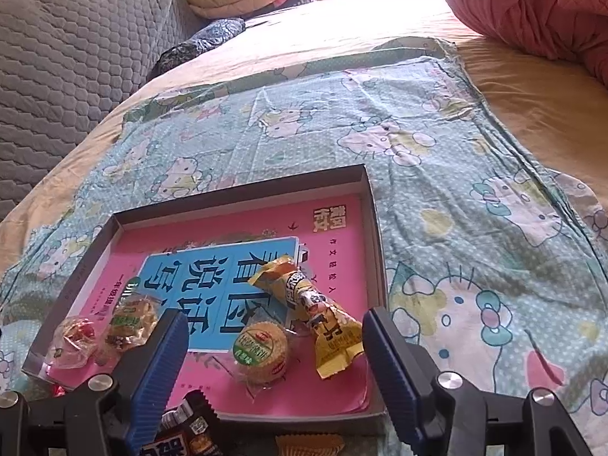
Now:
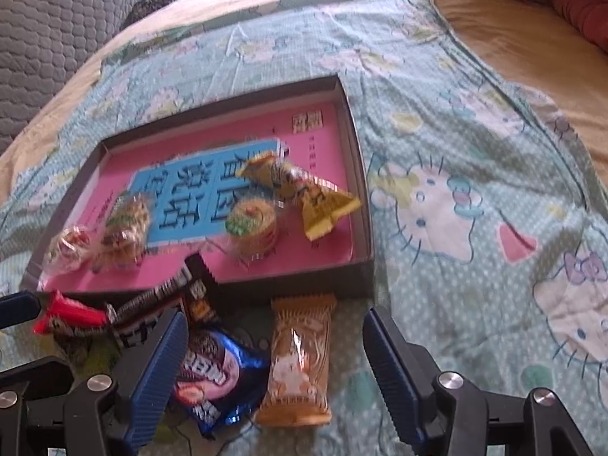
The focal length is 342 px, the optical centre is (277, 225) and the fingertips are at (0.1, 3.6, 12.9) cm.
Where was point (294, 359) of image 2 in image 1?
out of view
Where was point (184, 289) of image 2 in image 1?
[183, 425]
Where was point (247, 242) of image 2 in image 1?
[254, 373]
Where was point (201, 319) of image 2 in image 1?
[201, 452]
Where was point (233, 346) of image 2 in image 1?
out of view
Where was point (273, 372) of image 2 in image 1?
out of view
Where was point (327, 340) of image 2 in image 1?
out of view
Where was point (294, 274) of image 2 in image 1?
[300, 421]
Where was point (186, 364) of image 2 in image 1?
out of view
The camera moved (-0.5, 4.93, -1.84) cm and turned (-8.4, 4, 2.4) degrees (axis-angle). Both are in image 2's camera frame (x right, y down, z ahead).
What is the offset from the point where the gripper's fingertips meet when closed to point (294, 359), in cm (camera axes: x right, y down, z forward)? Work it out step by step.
Match in image 1: out of view, so can't triangulate
Depth by eye: about 16.2 cm
Right of the camera: about 0.9 cm
Down from the camera: about 6.7 cm
Offset = (right, down, depth) - fingertips = (0.9, 6.7, 16.2) - (0.1, 3.6, 12.9) = (0.8, 3.1, 3.3) cm
Would the fingertips close on that exact spot? no
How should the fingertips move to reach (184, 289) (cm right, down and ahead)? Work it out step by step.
Match in image 1: (183, 425)
Lens distortion: too large to triangulate
Depth by eye: about 18.4 cm
Right of the camera: about -5.2 cm
Down from the camera: about 3.5 cm
Offset = (right, down, depth) - fingertips = (-5.2, 3.5, 18.4) - (0.1, 3.6, 12.9) = (-5.3, -0.1, 5.5) cm
Would the fingertips close on that exact spot? no
